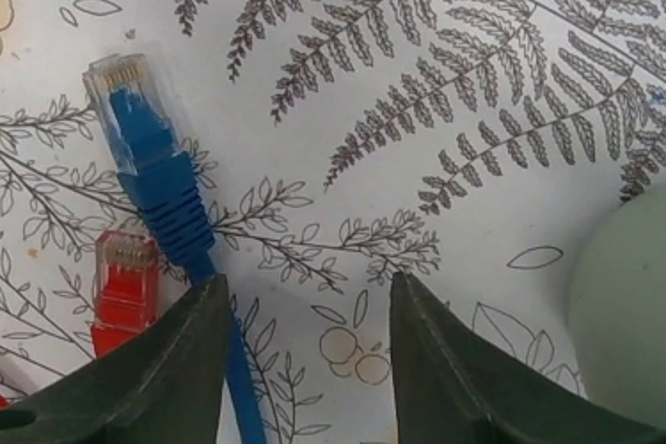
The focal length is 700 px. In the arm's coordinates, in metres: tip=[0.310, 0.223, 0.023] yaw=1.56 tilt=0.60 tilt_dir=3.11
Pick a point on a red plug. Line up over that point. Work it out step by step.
Red plug: pixel (126, 256)
Going straight down, the gripper lands at: (308, 274)
Error right in the image: about -0.040 m
Error up in the image: about 0.006 m
Image right, in the arm's axes = (cos(yaw), sin(yaw)) = (cos(1.56), sin(1.56)) = (0.011, 1.000)
Image up, in the arm's axes = (-sin(yaw), cos(yaw)) = (-1.000, 0.011)
Move = error right * image right + error up * image up = -0.040 * (0.011, 1.000) + 0.006 * (-1.000, 0.011) = (-0.006, -0.040) m
Target = tip + move = (0.310, 0.223) + (-0.006, -0.040) = (0.304, 0.183) m
Distance to move = sqrt((-0.006)^2 + (-0.040)^2) = 0.040 m
Lined up before moving (within 0.02 m)? 0.040 >= 0.02, so no
